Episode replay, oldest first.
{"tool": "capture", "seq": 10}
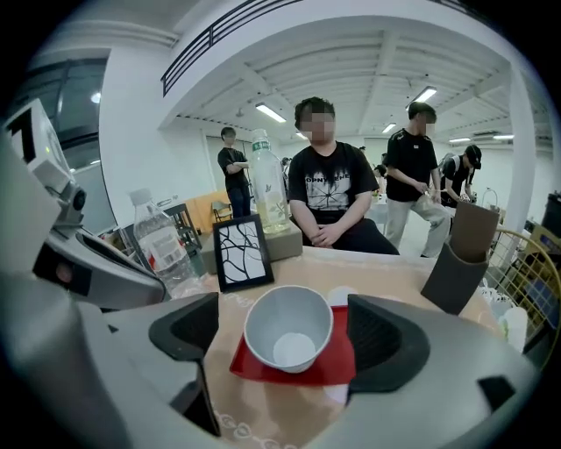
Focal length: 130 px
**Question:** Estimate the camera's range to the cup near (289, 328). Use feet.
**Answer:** Looking through the camera, the cup near (289, 328) is about 0.4 ft away.

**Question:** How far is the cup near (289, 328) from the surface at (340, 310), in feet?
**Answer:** The real-world distance between the cup near (289, 328) and the surface at (340, 310) is approximately 0.3 ft.

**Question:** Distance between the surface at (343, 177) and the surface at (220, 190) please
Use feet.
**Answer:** The distance separating the surface at (343, 177) and the surface at (220, 190) is roughly 10.4 ft.

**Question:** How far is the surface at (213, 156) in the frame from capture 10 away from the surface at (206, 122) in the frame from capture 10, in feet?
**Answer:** Taking depth into account, the surface at (213, 156) in the frame from capture 10 and the surface at (206, 122) in the frame from capture 10 are 2.9 ft apart.

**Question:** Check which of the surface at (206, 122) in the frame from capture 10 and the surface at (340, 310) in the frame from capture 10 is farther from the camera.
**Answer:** As for the surface at (206, 122) in the frame from capture 10 and the surface at (340, 310) in the frame from capture 10, the farther away is the surface at (206, 122) in the frame from capture 10.

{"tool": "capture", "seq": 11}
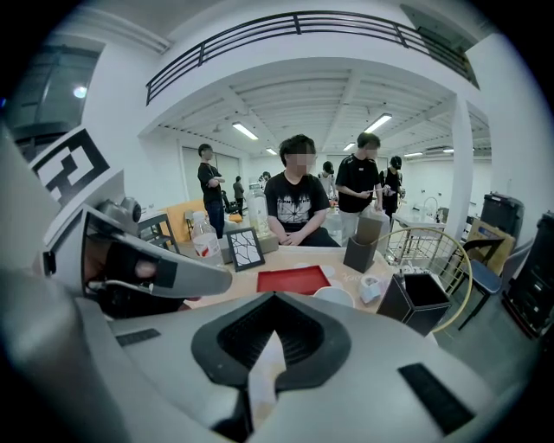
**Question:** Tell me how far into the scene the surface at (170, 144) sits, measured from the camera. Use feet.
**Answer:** The z-distance from the camera to the surface at (170, 144) is 7.3 ft.

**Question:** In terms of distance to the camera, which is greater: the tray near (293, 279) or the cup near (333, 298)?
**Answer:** Of the tray near (293, 279) and the cup near (333, 298), the one sitting further away is the tray.

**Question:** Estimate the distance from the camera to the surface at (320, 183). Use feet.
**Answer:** Relative to the camera, the surface at (320, 183) sits at a depth of 3.1 ft.

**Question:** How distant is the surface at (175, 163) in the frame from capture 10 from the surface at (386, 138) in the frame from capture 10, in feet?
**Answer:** The distance separating the surface at (386, 138) in the frame from capture 10 and the surface at (175, 163) in the frame from capture 10 is roughly 21.1 ft.

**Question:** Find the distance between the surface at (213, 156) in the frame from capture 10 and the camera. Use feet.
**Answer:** The range from the camera to the surface at (213, 156) in the frame from capture 10 is 9.4 ft.

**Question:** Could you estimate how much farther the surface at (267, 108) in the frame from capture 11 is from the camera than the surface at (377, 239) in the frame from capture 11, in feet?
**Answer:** The depth of the surface at (267, 108) in the frame from capture 11 minus the depth of the surface at (377, 239) in the frame from capture 11 comes out to 5.9 ft.

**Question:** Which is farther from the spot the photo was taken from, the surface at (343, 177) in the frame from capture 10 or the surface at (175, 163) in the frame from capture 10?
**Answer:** Comparing how far the surface at (343, 177) in the frame from capture 10 and the surface at (175, 163) in the frame from capture 10 are from the camera, the farther is the surface at (175, 163) in the frame from capture 10.

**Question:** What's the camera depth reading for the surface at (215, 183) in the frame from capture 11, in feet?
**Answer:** Measured from the camera, the surface at (215, 183) in the frame from capture 11 is 4.9 ft away.

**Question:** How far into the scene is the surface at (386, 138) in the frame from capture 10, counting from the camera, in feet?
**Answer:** From the look of it, the surface at (386, 138) in the frame from capture 10 is 11.6 ft from the camera.

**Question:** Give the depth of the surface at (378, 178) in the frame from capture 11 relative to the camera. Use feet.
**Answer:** The distance from the camera to the surface at (378, 178) in the frame from capture 11 comes out to 3.9 ft.

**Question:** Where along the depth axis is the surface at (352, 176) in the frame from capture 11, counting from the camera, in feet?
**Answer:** The photo places the surface at (352, 176) in the frame from capture 11 at a depth of 4.0 ft.

